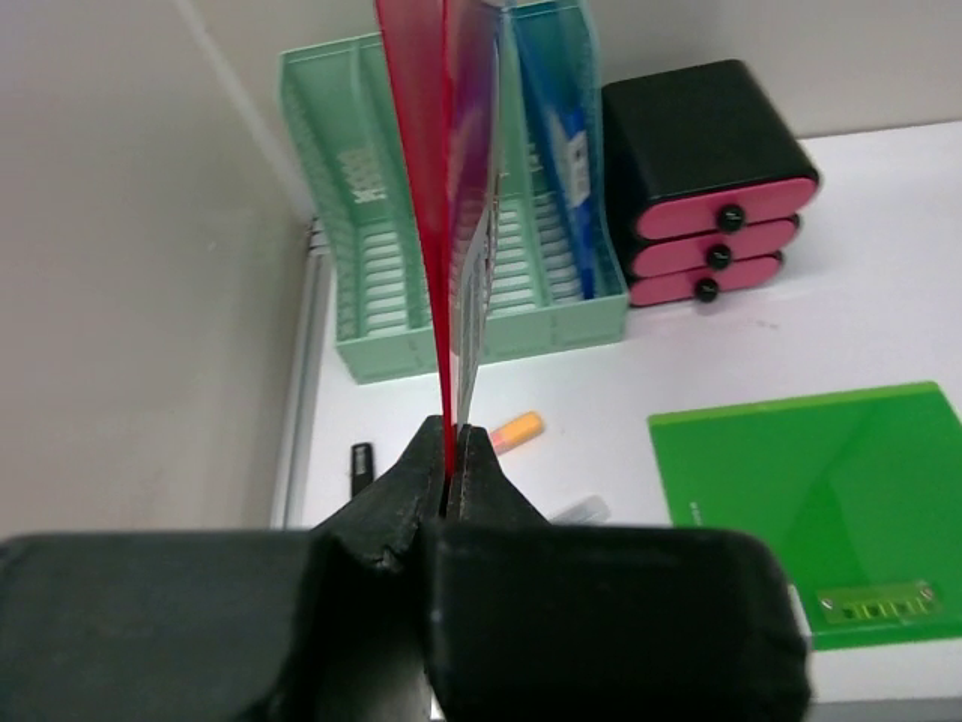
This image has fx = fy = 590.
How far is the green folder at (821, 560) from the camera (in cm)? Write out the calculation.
True size ≈ 24.7 cm
Opposite edges: (802, 399), (832, 648)
Size in the image = sqrt((832 - 802)^2 + (648 - 399)^2) = 251 px
Distance from the camera = focal length * true size / size in the image = 590 * 24.7 / 251 = 58.1 cm
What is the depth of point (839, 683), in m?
0.506
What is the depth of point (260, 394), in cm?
70.1
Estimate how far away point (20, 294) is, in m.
0.388
